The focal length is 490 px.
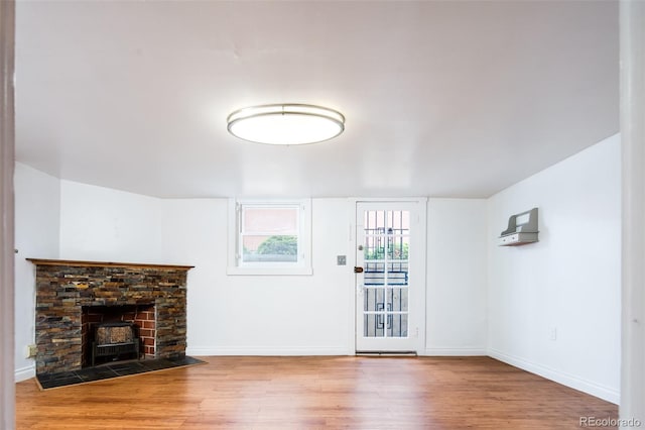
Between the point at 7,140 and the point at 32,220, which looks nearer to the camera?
the point at 7,140

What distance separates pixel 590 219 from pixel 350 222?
3093 mm

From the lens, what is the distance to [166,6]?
1755 mm

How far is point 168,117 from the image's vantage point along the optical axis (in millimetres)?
3100

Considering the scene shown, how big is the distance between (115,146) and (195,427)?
86.4 inches

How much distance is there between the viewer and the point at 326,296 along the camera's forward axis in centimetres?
652

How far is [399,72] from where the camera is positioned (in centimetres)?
235

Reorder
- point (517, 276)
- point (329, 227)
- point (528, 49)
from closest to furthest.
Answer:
point (528, 49) → point (517, 276) → point (329, 227)

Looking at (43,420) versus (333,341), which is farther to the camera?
(333,341)

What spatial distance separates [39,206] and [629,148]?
18.1ft

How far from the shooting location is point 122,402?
406cm

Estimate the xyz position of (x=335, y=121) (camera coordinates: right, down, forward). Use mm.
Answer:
(77, -566, 2980)

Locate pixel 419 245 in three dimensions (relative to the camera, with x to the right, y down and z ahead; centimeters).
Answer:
(130, 41, 655)

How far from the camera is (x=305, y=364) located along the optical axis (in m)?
5.75

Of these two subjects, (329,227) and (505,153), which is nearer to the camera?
(505,153)

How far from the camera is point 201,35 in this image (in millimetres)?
1980

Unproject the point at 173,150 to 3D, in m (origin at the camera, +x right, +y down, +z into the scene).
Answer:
(-1.21, -0.52, 4.01)

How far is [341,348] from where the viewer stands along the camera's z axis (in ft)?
21.1

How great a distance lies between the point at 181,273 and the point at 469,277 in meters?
3.78

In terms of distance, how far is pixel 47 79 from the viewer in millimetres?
2441

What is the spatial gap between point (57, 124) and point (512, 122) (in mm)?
2992

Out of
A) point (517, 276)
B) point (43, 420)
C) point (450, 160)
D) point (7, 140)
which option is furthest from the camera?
point (517, 276)

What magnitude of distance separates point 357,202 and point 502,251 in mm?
1936
